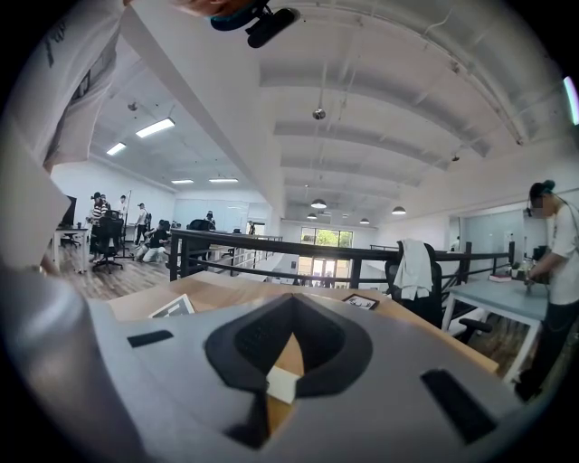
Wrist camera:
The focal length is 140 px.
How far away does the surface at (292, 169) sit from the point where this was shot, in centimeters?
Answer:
Approx. 488.9 cm.
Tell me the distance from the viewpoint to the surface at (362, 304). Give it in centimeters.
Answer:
Approx. 56.8 cm.
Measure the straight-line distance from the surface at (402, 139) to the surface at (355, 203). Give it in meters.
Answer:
Approx. 3.720 m.
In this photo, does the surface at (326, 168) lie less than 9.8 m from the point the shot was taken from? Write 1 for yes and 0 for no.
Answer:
1
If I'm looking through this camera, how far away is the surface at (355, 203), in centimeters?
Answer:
Approx. 608.9 cm.
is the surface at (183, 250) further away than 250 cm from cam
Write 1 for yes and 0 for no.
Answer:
0
